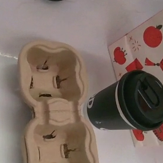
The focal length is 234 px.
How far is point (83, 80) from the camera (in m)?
0.35
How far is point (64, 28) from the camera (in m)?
0.45
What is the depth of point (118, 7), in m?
0.54
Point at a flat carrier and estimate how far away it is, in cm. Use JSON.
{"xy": [57, 124], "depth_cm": 31.7}
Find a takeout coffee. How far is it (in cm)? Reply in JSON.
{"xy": [128, 109], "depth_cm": 31.0}
